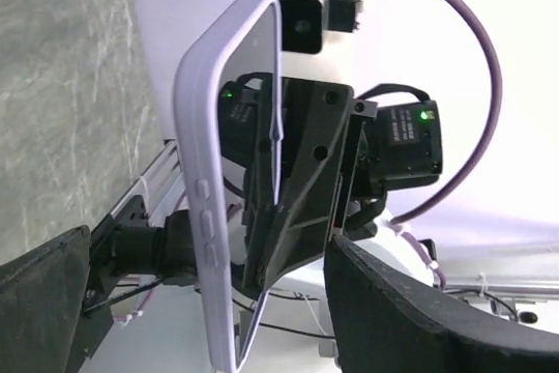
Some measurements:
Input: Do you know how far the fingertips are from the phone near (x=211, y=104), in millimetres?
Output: 54 millimetres
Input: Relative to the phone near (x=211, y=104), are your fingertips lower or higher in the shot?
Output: lower
